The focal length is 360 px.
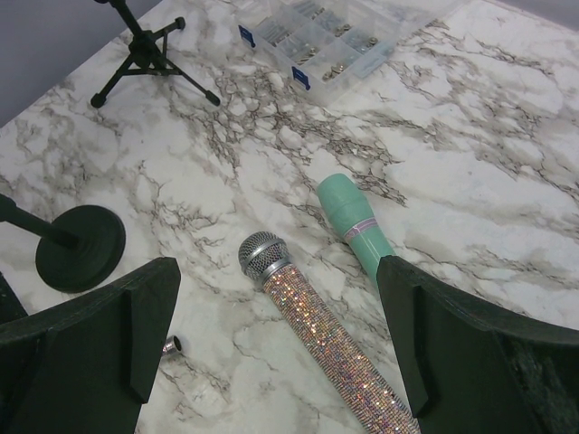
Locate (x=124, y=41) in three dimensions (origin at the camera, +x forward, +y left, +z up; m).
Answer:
(0.583, 0.278, 0.295)

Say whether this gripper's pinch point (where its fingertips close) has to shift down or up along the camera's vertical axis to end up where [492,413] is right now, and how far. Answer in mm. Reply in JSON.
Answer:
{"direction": "down", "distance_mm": 18}

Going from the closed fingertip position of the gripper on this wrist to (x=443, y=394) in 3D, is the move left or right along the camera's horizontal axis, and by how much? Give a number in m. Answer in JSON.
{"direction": "right", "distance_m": 0.044}

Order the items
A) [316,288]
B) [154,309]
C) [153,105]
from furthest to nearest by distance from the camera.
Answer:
[153,105], [316,288], [154,309]

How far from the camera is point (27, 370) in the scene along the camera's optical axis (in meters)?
0.065

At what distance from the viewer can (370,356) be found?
1.091 feet

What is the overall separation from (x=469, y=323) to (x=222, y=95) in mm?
483

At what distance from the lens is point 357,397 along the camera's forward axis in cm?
29.3

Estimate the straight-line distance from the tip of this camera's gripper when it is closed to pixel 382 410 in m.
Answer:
0.207

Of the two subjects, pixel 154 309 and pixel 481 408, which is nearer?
pixel 481 408

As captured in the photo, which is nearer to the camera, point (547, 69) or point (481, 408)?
point (481, 408)

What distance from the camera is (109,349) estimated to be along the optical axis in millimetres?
93

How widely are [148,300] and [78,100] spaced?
21.65 inches

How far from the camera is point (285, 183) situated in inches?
16.65

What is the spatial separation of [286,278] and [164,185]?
0.218 m

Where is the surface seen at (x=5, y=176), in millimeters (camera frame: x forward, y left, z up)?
(501, 409, 60)

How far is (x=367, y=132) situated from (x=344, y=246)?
0.150 metres

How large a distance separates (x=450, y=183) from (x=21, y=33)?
64.9 cm

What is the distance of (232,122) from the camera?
1.553 ft

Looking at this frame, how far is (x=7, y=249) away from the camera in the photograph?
1.475ft

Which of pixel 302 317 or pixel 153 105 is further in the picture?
pixel 153 105

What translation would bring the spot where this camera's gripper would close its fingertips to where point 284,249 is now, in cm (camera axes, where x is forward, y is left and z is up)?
(20.4, 0.1, -1.0)

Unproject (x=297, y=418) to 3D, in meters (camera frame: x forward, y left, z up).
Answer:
(0.322, -0.005, -0.182)

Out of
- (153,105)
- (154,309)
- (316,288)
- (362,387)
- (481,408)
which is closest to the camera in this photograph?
(481,408)

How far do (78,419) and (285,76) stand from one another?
481mm

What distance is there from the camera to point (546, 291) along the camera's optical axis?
0.331 m

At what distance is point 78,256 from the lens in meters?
0.410
